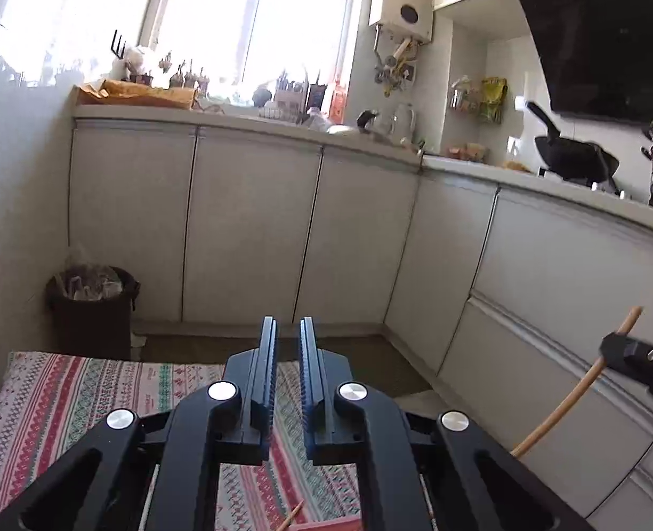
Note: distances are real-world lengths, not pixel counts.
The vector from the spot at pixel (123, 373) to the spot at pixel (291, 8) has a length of 177 cm.
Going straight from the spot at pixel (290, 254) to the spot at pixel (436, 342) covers 58 cm.
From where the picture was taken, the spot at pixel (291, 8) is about 134 cm away.
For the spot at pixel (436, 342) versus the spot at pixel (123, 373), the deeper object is the spot at pixel (436, 342).
